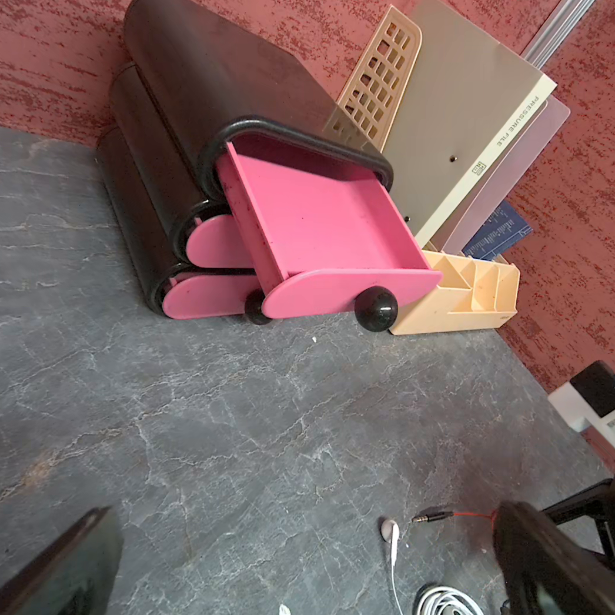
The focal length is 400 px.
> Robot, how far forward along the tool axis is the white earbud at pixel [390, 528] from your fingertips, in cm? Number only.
14.7
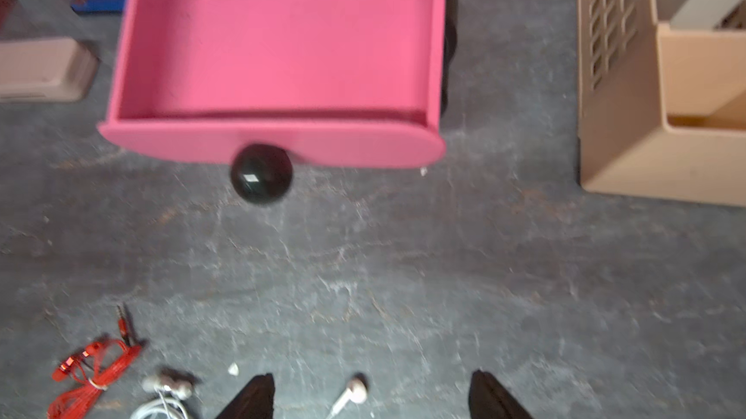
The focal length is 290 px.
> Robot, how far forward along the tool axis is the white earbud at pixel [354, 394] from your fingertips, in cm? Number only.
8.7
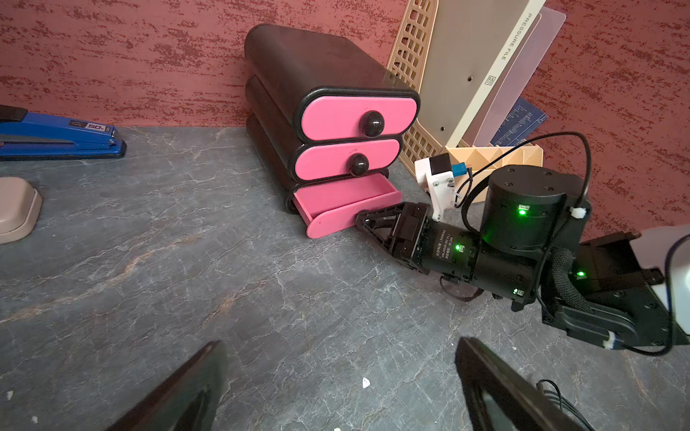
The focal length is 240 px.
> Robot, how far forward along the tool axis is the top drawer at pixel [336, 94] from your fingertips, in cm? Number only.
23.0
